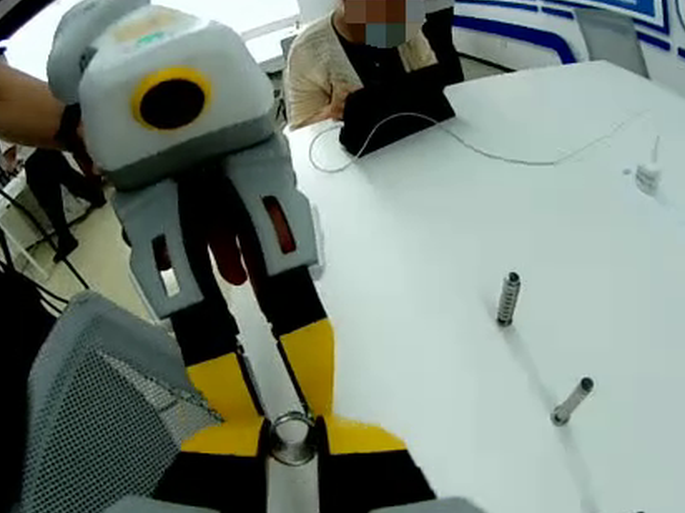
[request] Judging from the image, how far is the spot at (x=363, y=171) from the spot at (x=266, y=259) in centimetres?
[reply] Roughly 43.0cm
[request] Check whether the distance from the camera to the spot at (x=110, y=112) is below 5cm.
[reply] No
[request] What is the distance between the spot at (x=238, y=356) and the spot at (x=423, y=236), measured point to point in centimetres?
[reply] Roughly 31.3cm
